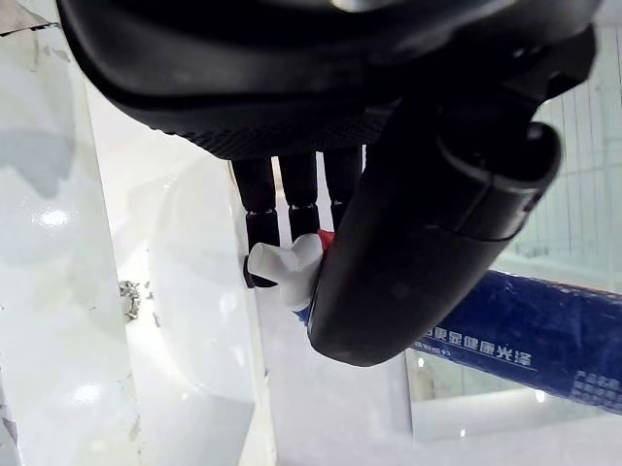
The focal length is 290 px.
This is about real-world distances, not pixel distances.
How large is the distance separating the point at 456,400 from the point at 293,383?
0.36 meters

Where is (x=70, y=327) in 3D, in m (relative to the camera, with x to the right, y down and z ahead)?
(-0.118, 0.039, 0.134)

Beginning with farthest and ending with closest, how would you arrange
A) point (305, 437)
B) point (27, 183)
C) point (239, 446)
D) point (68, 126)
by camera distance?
point (305, 437)
point (239, 446)
point (68, 126)
point (27, 183)

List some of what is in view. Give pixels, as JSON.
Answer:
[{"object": "tube", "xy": [531, 335]}]

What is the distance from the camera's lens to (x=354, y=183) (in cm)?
14.7

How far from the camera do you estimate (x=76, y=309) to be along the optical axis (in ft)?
0.45

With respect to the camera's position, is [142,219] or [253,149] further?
[142,219]

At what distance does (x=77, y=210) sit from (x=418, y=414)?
0.72m

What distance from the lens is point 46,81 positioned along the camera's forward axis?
137mm

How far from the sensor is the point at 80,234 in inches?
5.68

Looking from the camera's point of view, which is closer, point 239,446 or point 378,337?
point 378,337

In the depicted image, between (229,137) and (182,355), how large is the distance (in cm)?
49.0

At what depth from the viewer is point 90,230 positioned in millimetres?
151

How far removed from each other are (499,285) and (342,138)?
78 millimetres

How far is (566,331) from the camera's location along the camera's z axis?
0.10 meters

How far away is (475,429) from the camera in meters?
0.67

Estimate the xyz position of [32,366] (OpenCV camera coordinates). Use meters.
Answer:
(-0.119, 0.050, 0.117)

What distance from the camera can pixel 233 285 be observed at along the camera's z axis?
49.5cm
